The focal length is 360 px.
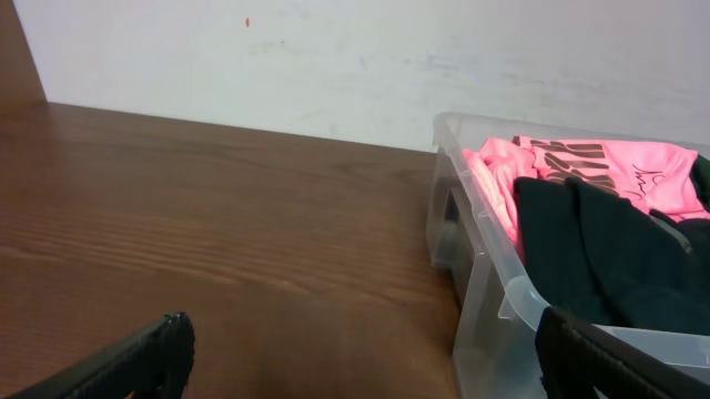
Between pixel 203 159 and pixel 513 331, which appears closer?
pixel 513 331

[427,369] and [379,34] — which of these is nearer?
[427,369]

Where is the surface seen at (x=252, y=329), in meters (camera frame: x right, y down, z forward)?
(-0.082, 0.103, 0.284)

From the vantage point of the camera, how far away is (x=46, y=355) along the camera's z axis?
0.812 feet

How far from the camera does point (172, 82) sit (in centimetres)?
58.8

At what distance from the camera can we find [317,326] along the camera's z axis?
11.60 inches

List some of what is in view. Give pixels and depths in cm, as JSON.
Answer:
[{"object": "white wall", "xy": [332, 55], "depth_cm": 54.5}]

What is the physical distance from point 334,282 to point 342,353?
0.08 meters

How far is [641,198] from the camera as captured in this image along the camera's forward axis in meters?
0.28

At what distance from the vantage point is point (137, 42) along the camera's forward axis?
1.834ft

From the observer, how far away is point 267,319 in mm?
294

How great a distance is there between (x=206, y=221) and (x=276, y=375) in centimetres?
20.2

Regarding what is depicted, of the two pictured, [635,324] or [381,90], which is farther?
[381,90]

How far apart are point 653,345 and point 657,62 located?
0.56 m

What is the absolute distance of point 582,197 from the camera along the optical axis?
241 mm

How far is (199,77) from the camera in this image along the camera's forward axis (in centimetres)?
58.0

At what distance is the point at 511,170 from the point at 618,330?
149 millimetres

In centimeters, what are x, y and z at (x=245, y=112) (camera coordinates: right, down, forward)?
(-18.7, -14.8, 60.6)
